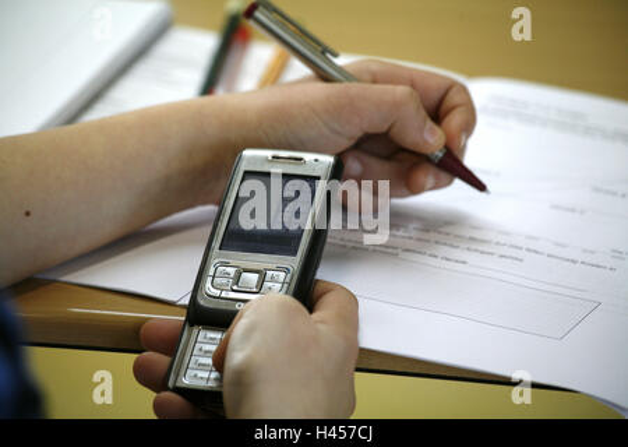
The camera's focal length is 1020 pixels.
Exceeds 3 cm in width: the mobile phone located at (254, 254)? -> yes
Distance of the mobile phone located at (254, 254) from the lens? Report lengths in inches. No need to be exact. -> 20 in
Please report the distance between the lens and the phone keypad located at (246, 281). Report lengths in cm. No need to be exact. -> 49 cm
